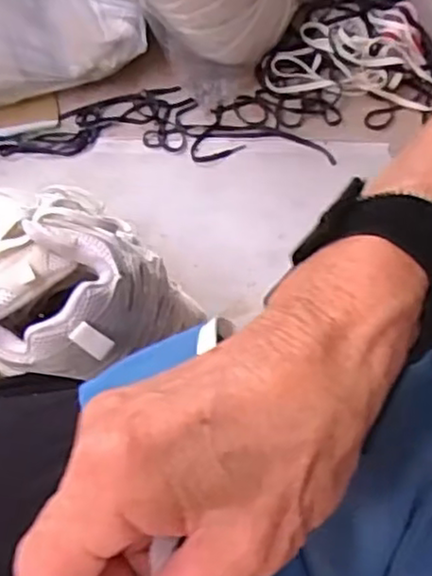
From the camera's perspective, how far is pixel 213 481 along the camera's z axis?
0.183 metres

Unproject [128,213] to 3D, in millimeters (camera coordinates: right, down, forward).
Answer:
(-113, -96, 874)

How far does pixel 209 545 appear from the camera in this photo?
7.54 inches

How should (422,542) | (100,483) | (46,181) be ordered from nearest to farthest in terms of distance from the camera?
(100,483)
(422,542)
(46,181)

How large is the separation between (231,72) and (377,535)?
0.798 metres

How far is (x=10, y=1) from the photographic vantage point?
90.7cm

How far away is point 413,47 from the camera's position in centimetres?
94.8

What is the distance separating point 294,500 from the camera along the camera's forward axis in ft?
0.618

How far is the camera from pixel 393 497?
0.272 meters

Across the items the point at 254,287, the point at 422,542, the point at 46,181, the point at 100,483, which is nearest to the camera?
the point at 100,483

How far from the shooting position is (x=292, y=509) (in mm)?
189

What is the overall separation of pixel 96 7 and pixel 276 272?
452 millimetres

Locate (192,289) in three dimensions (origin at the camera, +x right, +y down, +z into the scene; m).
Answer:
(-0.029, 0.002, 0.814)

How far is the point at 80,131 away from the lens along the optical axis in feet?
3.135

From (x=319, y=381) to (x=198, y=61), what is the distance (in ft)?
2.727

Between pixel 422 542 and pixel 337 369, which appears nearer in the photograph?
pixel 337 369

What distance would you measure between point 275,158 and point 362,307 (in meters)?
0.734

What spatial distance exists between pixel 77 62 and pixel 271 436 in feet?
2.873

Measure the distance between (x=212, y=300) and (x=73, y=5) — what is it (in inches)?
18.09

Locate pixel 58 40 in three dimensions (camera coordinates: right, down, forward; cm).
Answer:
(-21.9, -34.3, 93.5)

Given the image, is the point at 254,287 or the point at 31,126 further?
the point at 31,126

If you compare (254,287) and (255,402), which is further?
(254,287)

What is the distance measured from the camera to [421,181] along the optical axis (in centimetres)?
22.2
